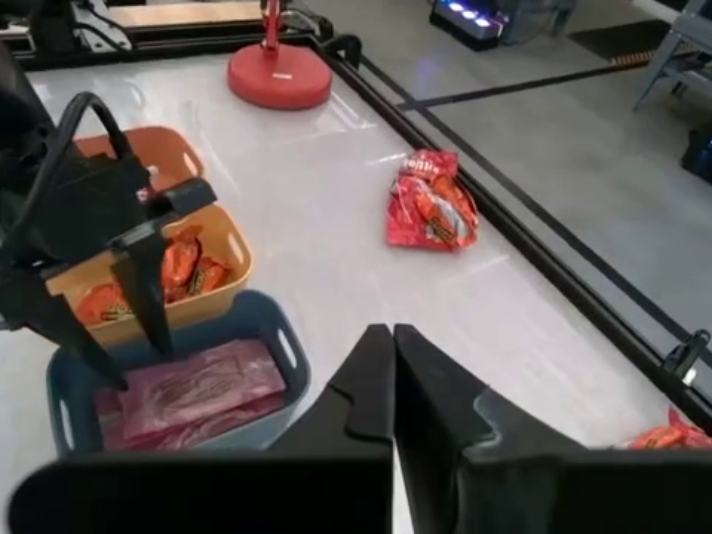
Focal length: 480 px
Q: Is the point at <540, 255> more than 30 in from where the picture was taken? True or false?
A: false
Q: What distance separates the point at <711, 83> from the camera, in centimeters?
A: It's roughly 259.1 cm from the lens.
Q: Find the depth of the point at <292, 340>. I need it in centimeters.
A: About 34.9 cm from the camera.
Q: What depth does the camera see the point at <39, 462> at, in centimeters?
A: About 31.7 cm.
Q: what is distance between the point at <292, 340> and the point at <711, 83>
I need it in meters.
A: About 3.153 m.
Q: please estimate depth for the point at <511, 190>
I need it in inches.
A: Approximately 82.2 in.
